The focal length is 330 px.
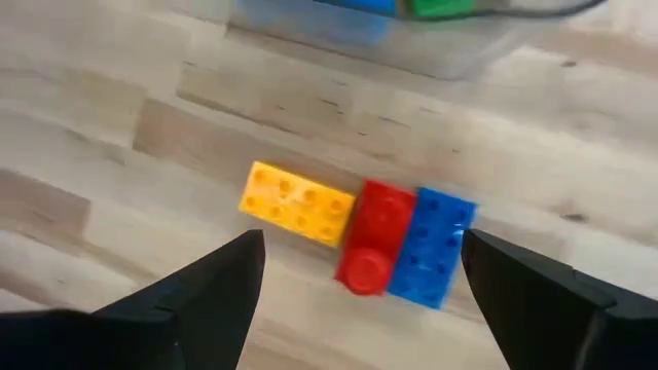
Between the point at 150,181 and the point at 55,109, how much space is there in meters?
0.091

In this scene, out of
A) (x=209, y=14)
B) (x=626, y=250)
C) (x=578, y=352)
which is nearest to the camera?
(x=578, y=352)

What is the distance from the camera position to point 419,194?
7.53 inches

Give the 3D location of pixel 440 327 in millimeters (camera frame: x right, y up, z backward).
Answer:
(67, -90, -212)

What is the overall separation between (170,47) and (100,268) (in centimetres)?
16.6

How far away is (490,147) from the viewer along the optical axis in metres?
0.204

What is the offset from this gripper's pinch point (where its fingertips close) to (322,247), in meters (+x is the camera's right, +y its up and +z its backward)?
(-0.019, -0.022, -0.111)

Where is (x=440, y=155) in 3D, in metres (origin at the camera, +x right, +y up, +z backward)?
(0.065, 0.019, -0.208)

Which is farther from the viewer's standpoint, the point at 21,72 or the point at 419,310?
the point at 21,72

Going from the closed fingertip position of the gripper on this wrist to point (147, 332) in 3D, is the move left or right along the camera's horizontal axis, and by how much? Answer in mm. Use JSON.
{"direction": "left", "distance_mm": 39}

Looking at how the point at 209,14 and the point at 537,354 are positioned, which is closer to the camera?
the point at 537,354

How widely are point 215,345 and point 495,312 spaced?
7.0cm

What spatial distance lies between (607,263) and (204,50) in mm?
287

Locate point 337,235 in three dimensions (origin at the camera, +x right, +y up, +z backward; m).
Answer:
(0.002, -0.029, -0.196)

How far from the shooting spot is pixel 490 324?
0.300 feet

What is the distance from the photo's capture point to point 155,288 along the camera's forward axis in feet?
0.222

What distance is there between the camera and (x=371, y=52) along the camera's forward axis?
8.31 inches

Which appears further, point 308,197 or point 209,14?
point 209,14

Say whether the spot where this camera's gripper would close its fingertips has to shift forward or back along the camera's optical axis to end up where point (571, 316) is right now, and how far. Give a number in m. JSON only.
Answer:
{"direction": "back", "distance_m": 0.045}

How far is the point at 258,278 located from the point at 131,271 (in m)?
0.186

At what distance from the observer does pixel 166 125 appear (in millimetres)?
230

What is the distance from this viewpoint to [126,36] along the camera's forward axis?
232mm

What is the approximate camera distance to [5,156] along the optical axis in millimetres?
248

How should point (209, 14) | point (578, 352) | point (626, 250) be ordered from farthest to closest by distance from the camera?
point (209, 14) > point (626, 250) > point (578, 352)

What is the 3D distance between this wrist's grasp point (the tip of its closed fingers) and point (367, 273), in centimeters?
7.8

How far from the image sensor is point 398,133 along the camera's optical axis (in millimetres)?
211

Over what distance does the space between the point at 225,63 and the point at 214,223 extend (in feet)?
0.356
